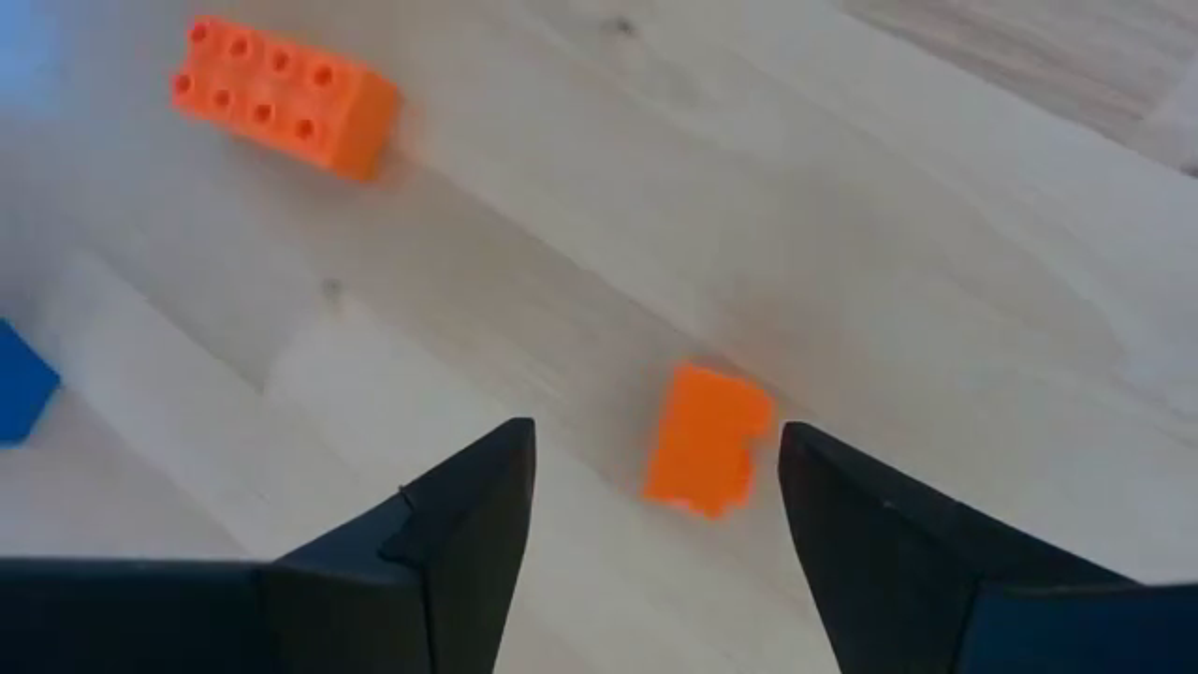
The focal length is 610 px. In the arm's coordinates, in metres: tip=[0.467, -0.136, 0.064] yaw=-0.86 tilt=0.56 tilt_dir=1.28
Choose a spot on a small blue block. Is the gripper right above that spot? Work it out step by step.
Small blue block: at (27, 375)
Where the gripper would land: (704, 440)
Gap right in the image ≈ -0.247 m
Gap up in the image ≈ 0.021 m
Image right, in the arm's axes = (cos(yaw), sin(yaw)) = (cos(-0.86), sin(-0.86)) = (0.652, -0.758)
Image up, in the arm's axes = (-sin(yaw), cos(yaw)) = (0.758, 0.652)
Move = gap right × image right + gap up × image up = -0.247 × (0.652, -0.758) + 0.021 × (0.758, 0.652) = (-0.145, 0.201) m
Target = tip + move = (0.467, -0.136) + (-0.145, 0.201) = (0.322, 0.065) m
Distance to move = √((-0.145)² + 0.201²) = 0.248 m
Lined up (within 0.02 m)? 0.248 ≥ 0.02, so no
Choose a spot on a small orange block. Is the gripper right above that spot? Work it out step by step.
Small orange block: at (717, 412)
Where the gripper would land: (704, 440)
Gap right in the image ≈ 0.003 m
Gap up in the image ≈ 0.007 m
Image right, in the arm's axes = (cos(yaw), sin(yaw)) = (cos(-0.86), sin(-0.86)) = (0.652, -0.758)
Image up, in the arm's axes = (-sin(yaw), cos(yaw)) = (0.758, 0.652)
Move = gap right × image right + gap up × image up = 0.003 × (0.652, -0.758) + 0.007 × (0.758, 0.652) = (0.007, 0.002) m
Target = tip + move = (0.467, -0.136) + (0.007, 0.002) = (0.474, -0.134) m
Distance to move = √(0.007² + 0.002²) = 0.007 m
Lined up (within 0.02 m)? 0.007 < 0.02, so yes
